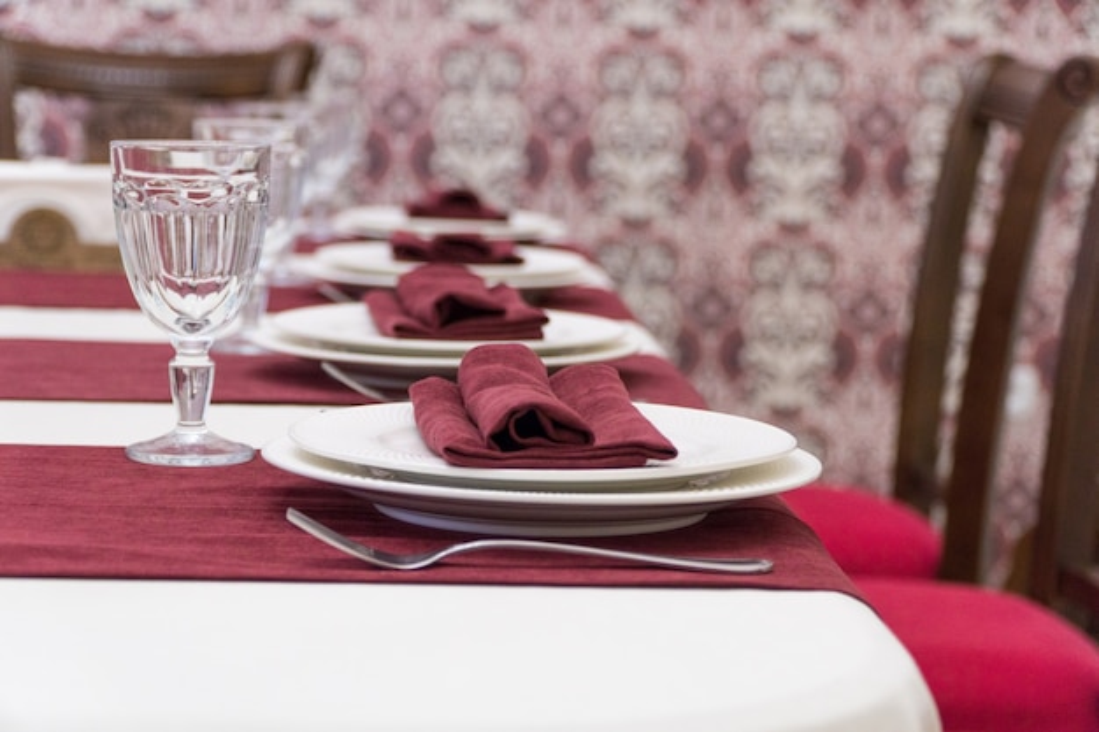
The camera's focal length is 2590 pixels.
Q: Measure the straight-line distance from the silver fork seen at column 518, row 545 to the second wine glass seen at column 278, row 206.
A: 61.6 centimeters
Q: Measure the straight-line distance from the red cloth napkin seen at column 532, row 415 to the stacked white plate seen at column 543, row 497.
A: 6.8 centimeters
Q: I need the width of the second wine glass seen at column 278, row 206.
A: 8.6 centimeters
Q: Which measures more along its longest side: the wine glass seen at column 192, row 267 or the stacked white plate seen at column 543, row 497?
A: the stacked white plate
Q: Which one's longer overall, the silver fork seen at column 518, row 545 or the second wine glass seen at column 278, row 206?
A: the silver fork
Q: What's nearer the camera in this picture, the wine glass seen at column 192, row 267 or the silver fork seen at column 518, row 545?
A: the silver fork
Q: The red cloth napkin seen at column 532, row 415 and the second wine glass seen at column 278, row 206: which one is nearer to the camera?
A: the red cloth napkin
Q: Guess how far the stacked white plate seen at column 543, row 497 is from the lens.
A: 112.4 centimeters
